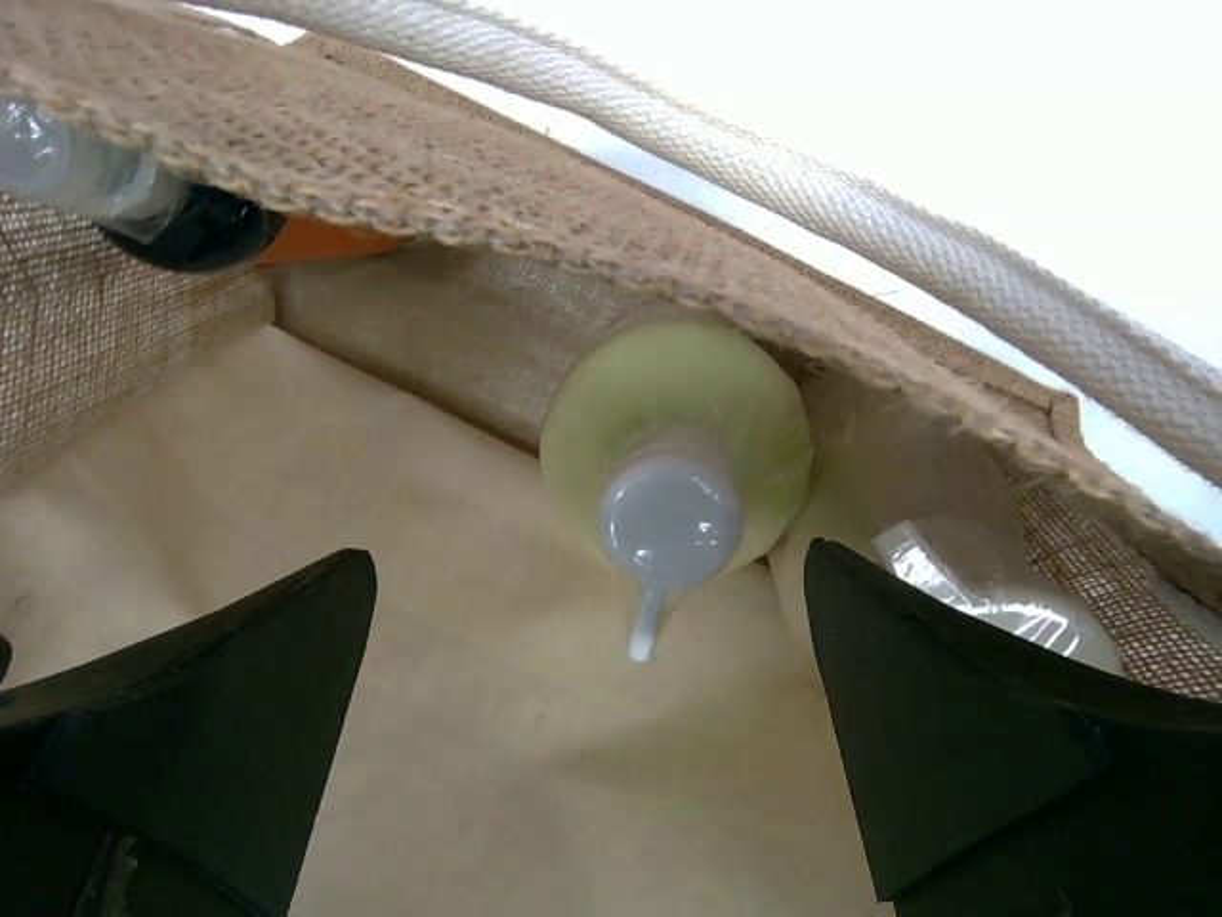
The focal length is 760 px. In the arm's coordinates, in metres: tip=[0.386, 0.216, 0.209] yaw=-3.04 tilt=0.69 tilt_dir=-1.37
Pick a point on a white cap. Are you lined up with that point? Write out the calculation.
White cap: pixel (673, 511)
Where the gripper would land if lowered straight down: (594, 544)
Error right in the image ≈ 0.016 m
Error up in the image ≈ 0.007 m
Image right, in the arm's axes = (cos(yaw), sin(yaw)) = (cos(-3.04), sin(-3.04)) = (-0.995, -0.101)
Image up, in the arm's axes = (-sin(yaw), cos(yaw)) = (0.101, -0.995)
Move = error right × image right + error up × image up = 0.016 × (-0.995, -0.101) + 0.007 × (0.101, -0.995) = (-0.015, -0.009) m
New position = tip + move = (0.386, 0.216) + (-0.015, -0.009) = (0.371, 0.207) m
Length of the move = √((-0.015)² + (-0.009)²) = 0.017 m
Lined up (within 0.02 m)? 0.017 < 0.02, so yes
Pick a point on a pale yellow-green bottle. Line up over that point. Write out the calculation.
Pale yellow-green bottle: pixel (676, 430)
Where the gripper would land if lowered straight down: (594, 544)
Error right in the image ≈ 0.017 m
Error up in the image ≈ 0.020 m
Image right, in the arm's axes = (cos(yaw), sin(yaw)) = (cos(-3.04), sin(-3.04)) = (-0.995, -0.101)
Image up, in the arm's axes = (-sin(yaw), cos(yaw)) = (0.101, -0.995)
Move = error right × image right + error up × image up = 0.017 × (-0.995, -0.101) + 0.020 × (0.101, -0.995) = (-0.015, -0.022) m
New position = tip + move = (0.386, 0.216) + (-0.015, -0.022) = (0.371, 0.194) m
Length of the move = √((-0.015)² + (-0.022)²) = 0.027 m
Lined up to begin with (within 0.02 m)? 0.027 ≥ 0.02, so no
